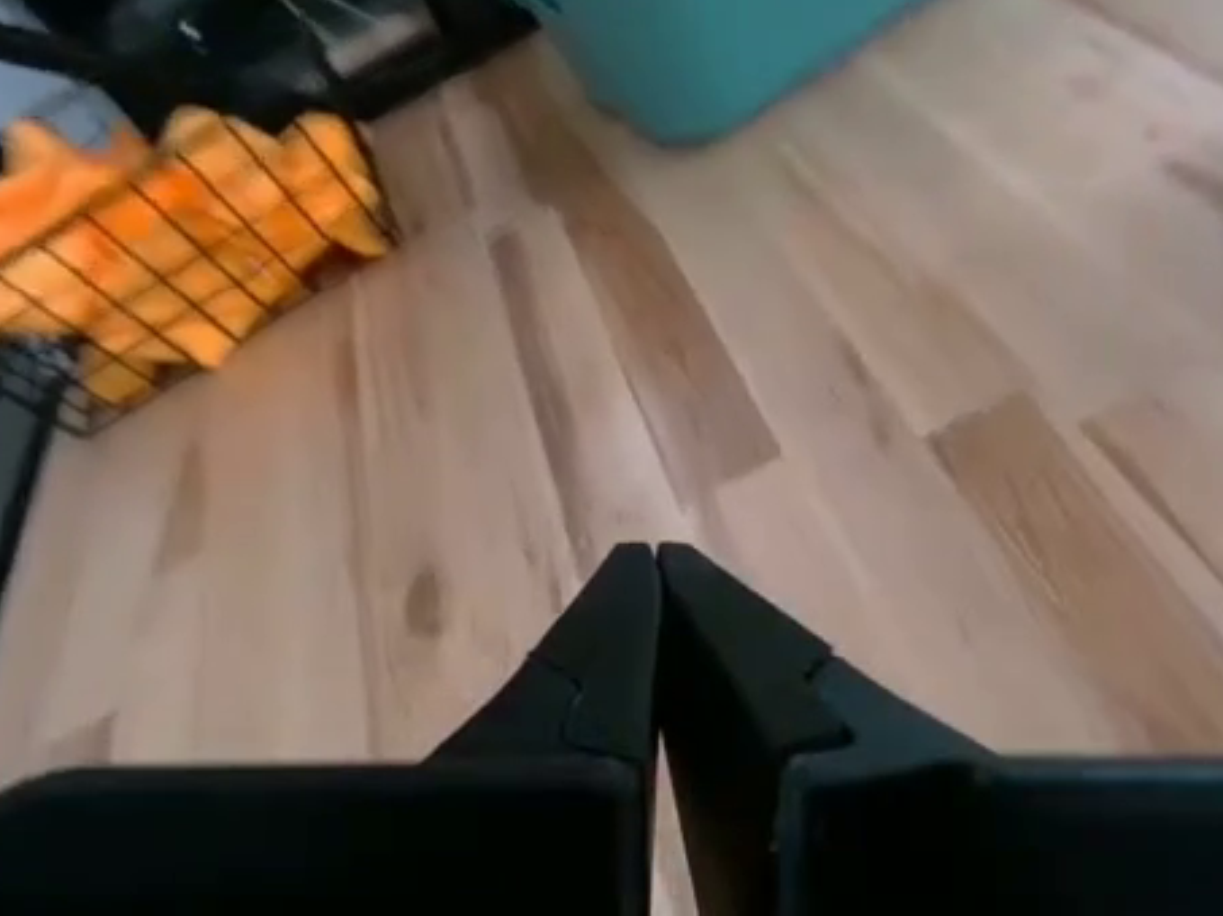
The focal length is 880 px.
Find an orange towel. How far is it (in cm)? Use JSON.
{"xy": [136, 249], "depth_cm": 48.0}
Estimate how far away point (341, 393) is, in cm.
47.2
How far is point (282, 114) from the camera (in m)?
0.647
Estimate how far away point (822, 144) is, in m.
0.431
